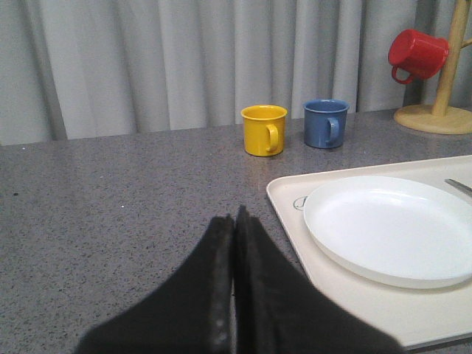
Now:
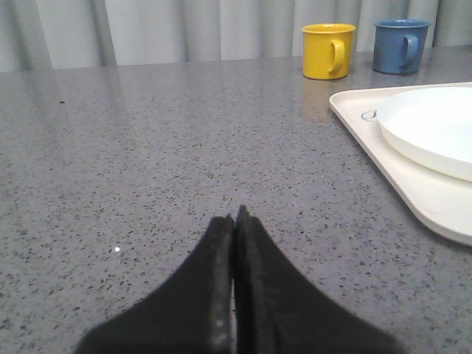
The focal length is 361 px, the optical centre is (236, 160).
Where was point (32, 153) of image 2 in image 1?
out of view
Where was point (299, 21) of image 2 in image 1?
[240, 93]
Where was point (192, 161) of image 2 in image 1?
[146, 268]
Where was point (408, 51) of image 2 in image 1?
[331, 133]
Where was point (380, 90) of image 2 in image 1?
[308, 175]
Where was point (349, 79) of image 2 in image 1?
[285, 155]
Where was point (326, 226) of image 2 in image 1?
hidden
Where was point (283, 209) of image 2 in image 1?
hidden
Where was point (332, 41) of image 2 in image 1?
[267, 126]
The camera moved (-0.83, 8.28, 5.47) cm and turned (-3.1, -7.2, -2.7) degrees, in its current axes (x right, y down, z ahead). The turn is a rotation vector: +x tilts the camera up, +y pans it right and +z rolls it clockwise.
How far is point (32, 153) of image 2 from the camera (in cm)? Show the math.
Match in image 1: out of view, so can't triangulate
Depth: about 35.2 cm
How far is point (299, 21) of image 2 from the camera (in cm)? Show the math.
Match in image 1: (240, 93)
Lens distortion: small
With the camera's turn undone = (240, 93) rotated by (3.1, 7.2, 2.7) degrees = (290, 73)
Disparity in y = 73 - 21 = 52 px
Pixels from centre = 73 - 160 = -87 px
Depth = (focal length * move down - pixels from centre * move ahead) / disparity = (361 * 8.28 - (-87) * 5.47) / 52 = (2989.08 - (-475.89)) / 52 = 3464.97 / 52 = 66.6 cm
